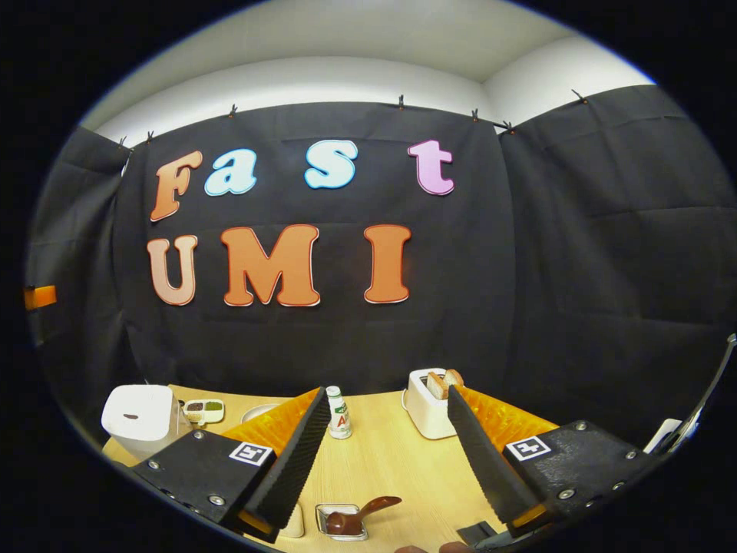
What distance is there between pixel column 571, row 173 and pixel column 371, row 389 in metres? Number only. 1.219
Let me know the depth of pixel column 318, row 379. I need it in metres. Number only. 0.866
Check whether the distance from the camera to pixel column 434, row 203 is below 0.4 m. no
0.53 m: is pixel column 220, row 233 farther than that from the camera? yes
Could you estimate how far pixel column 371, row 389 is from the camera in metres? Number only. 0.893
Find the depth of pixel column 562, row 424. I need it in metres. Number only. 0.515
Looking at this photo, what's the depth of pixel column 571, row 173 in metres? Number only. 0.576
